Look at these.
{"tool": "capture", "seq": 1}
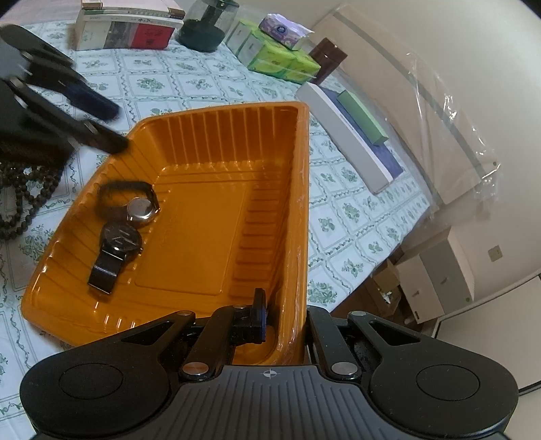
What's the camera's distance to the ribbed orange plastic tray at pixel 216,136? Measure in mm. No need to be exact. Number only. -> 275
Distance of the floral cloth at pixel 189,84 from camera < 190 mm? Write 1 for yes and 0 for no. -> 0
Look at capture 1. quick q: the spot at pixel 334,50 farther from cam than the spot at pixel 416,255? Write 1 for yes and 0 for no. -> 0
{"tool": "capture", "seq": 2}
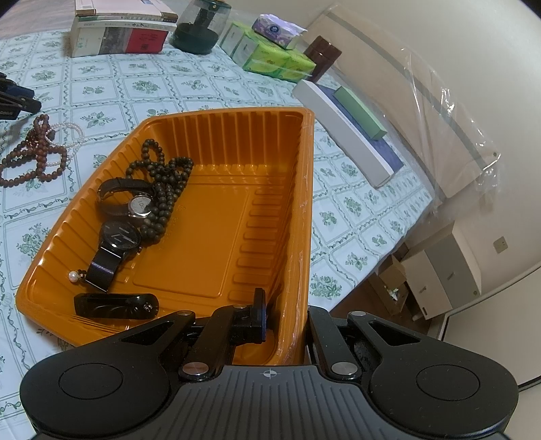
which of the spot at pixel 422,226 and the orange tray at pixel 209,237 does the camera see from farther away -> spot at pixel 422,226
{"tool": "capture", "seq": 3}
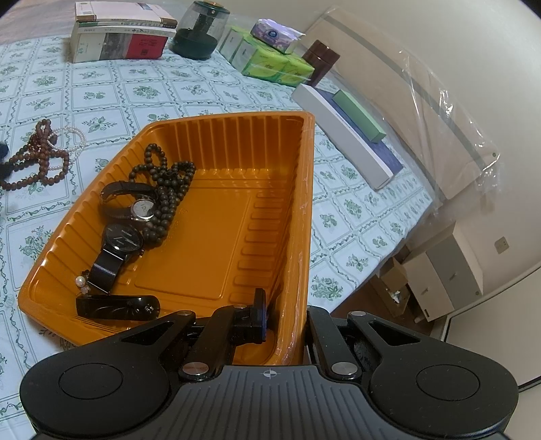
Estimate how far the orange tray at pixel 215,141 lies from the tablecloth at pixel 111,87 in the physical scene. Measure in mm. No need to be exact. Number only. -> 257
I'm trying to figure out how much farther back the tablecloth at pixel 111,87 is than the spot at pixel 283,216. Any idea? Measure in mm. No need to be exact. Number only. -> 98
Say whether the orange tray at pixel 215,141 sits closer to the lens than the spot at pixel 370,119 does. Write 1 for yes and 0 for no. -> 1
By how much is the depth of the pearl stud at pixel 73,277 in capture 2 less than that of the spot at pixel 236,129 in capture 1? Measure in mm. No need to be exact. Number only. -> 113
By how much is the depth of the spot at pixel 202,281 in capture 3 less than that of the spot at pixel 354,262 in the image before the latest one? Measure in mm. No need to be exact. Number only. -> 194
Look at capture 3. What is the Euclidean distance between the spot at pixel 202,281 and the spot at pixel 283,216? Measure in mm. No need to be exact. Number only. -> 92
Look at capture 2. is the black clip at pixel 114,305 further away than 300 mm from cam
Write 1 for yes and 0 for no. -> 0
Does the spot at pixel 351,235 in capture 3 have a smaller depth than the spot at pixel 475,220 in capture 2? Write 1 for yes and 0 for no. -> 1
